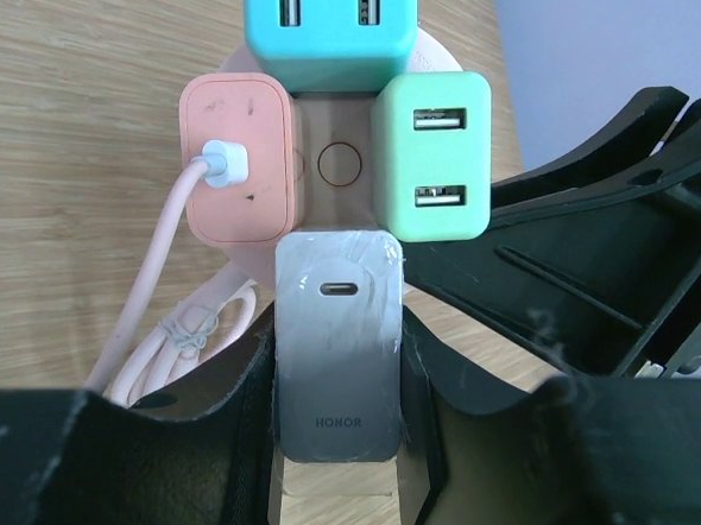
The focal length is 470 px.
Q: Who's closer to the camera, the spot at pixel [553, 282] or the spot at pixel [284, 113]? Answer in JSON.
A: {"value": "spot at pixel [284, 113]"}
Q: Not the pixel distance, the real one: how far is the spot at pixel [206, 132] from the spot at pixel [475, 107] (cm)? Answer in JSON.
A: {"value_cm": 6.5}
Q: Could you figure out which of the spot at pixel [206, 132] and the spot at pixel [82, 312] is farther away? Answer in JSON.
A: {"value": "spot at pixel [82, 312]"}
